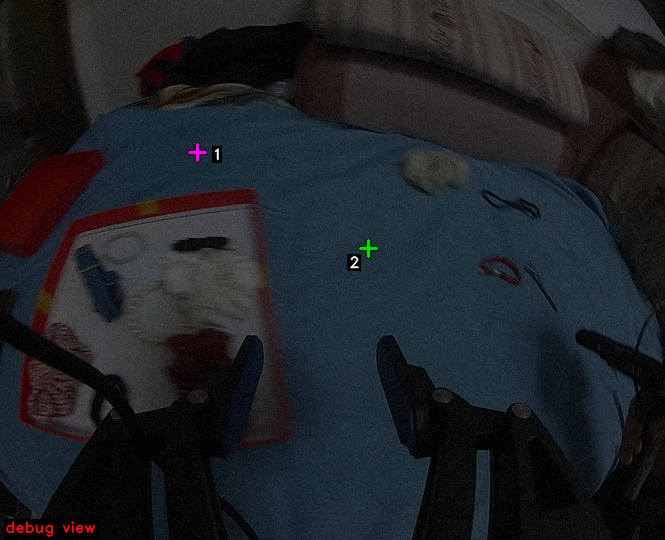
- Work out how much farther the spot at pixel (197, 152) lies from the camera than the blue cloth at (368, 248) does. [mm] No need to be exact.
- Looks like 72 mm.
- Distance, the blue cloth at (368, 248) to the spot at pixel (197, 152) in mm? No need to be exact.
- My estimate is 312 mm.
